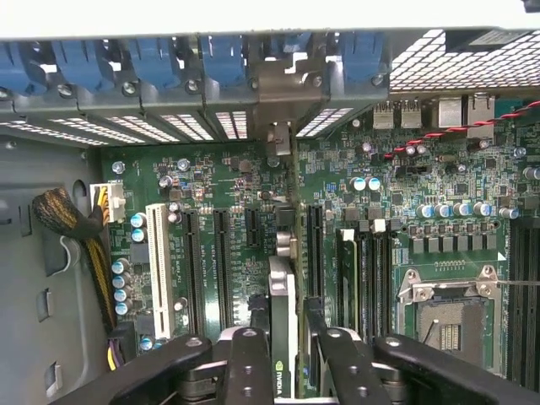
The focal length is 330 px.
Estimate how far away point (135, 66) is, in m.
0.094
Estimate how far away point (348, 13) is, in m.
0.068
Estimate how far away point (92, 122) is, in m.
0.125
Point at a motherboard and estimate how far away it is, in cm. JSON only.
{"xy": [392, 223], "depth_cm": 20.9}
